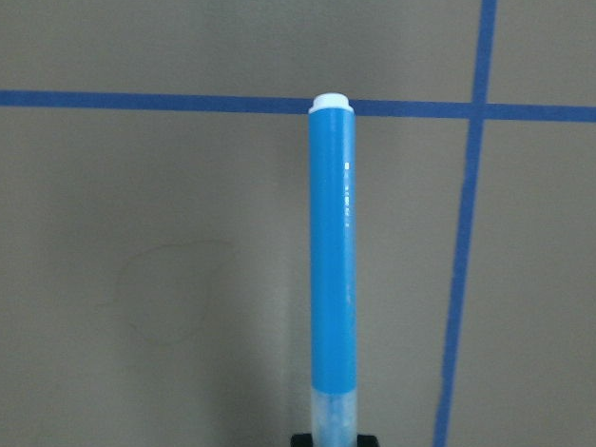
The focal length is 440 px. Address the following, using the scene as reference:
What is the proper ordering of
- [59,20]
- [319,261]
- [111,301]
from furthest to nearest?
[111,301] → [59,20] → [319,261]

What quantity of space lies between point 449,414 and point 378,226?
0.156 metres

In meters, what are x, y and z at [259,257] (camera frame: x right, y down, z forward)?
(-0.027, 0.023, 0.300)

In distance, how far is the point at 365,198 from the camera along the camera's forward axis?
29.7cm

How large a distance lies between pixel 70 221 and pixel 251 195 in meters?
0.117

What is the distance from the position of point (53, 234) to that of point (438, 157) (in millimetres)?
260

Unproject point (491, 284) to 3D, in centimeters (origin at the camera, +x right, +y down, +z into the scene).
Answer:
(14.2, 4.5, 32.2)

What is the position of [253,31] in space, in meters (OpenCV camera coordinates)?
(-0.028, -0.119, 0.272)

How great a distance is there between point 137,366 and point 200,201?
0.410ft

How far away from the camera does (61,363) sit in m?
0.300

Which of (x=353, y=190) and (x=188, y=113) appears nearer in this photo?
(x=353, y=190)

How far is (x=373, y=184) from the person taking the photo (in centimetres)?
29.7

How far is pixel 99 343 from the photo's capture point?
0.300m

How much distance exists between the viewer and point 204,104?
270 mm

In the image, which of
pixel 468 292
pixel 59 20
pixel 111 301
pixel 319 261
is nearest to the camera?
pixel 319 261

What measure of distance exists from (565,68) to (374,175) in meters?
0.148

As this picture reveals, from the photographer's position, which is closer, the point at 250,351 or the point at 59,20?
the point at 59,20

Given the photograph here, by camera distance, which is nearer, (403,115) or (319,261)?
(319,261)

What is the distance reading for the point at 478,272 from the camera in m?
0.318

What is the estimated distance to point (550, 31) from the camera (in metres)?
0.290

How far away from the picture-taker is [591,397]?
35.0 cm

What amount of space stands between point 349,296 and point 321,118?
0.055 metres

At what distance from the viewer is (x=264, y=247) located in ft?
0.980
